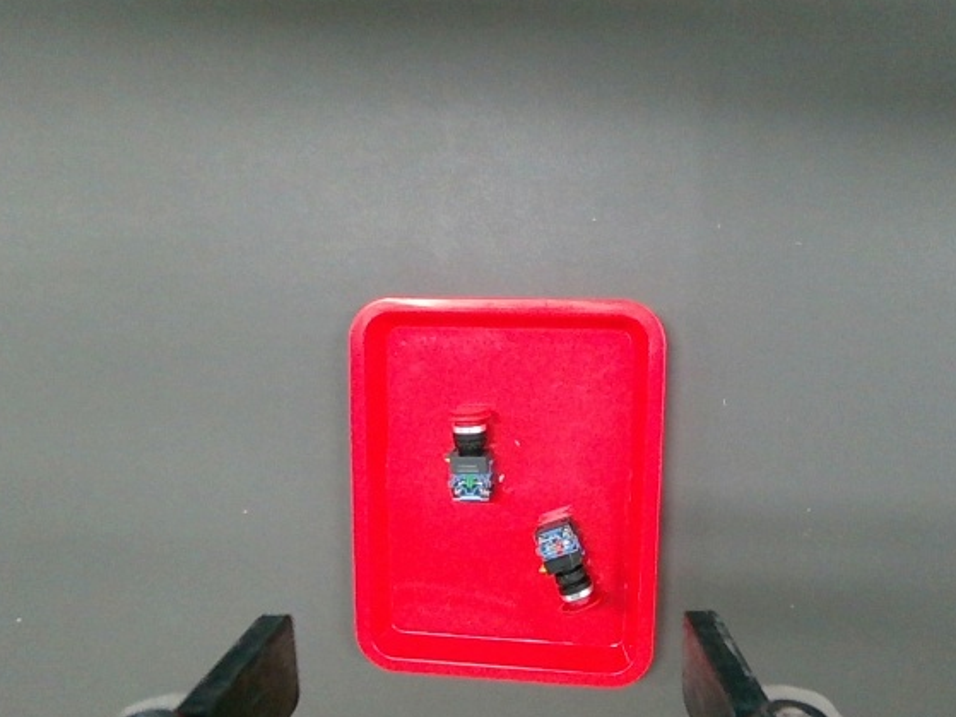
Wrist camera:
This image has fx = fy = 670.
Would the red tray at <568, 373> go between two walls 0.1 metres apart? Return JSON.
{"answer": false}
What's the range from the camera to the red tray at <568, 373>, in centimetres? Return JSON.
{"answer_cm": 57.2}
